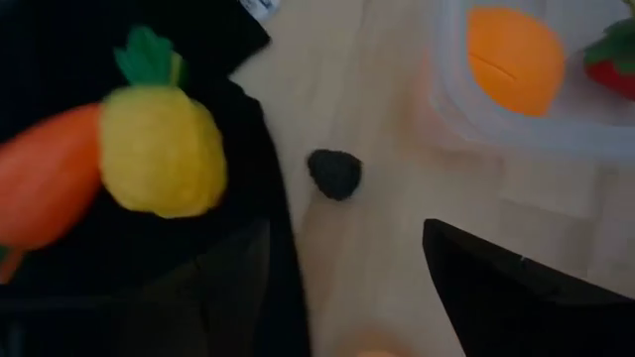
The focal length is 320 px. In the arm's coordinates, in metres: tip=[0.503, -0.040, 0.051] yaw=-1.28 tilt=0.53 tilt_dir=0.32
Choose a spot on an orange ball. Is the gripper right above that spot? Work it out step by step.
Orange ball: at (515, 59)
Where the gripper would land: (341, 238)
Gap right in the image: about 0.064 m
Gap up in the image: about 0.065 m
Image right, in the arm's axes = (cos(yaw), sin(yaw)) = (cos(-1.28), sin(-1.28)) = (0.287, -0.958)
Image up, in the arm's axes = (-sin(yaw), cos(yaw)) = (0.958, 0.287)
Move = gap right * image right + gap up * image up = 0.064 * (0.287, -0.958) + 0.065 * (0.958, 0.287) = (0.081, -0.043) m
Target = tip + move = (0.503, -0.040) + (0.081, -0.043) = (0.584, -0.083) m
Length of the move = sqrt(0.081^2 + (-0.043)^2) = 0.092 m
Lined up (within 0.02 m)? 0.092 >= 0.02, so no
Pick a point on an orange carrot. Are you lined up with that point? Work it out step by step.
Orange carrot: at (45, 183)
Where the gripper would land: (341, 238)
Gap right in the image: about -0.126 m
Gap up in the image: about 0.022 m
Image right, in the arm's axes = (cos(yaw), sin(yaw)) = (cos(-1.28), sin(-1.28)) = (0.287, -0.958)
Image up, in the arm's axes = (-sin(yaw), cos(yaw)) = (0.958, 0.287)
Move = gap right * image right + gap up * image up = -0.126 * (0.287, -0.958) + 0.022 * (0.958, 0.287) = (-0.015, 0.127) m
Target = tip + move = (0.503, -0.040) + (-0.015, 0.127) = (0.488, 0.087) m
Length of the move = sqrt((-0.015)^2 + 0.127^2) = 0.128 m
Lined up (within 0.02 m)? 0.128 >= 0.02, so no
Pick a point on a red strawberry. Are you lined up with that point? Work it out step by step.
Red strawberry: at (615, 61)
Where the gripper would land: (341, 238)
Gap right in the image: about 0.121 m
Gap up in the image: about 0.076 m
Image right, in the arm's axes = (cos(yaw), sin(yaw)) = (cos(-1.28), sin(-1.28)) = (0.287, -0.958)
Image up, in the arm's axes = (-sin(yaw), cos(yaw)) = (0.958, 0.287)
Move = gap right * image right + gap up * image up = 0.121 * (0.287, -0.958) + 0.076 * (0.958, 0.287) = (0.108, -0.094) m
Target = tip + move = (0.503, -0.040) + (0.108, -0.094) = (0.611, -0.134) m
Length of the move = sqrt(0.108^2 + (-0.094)^2) = 0.143 m
Lined up (within 0.02 m)? 0.143 >= 0.02, so no
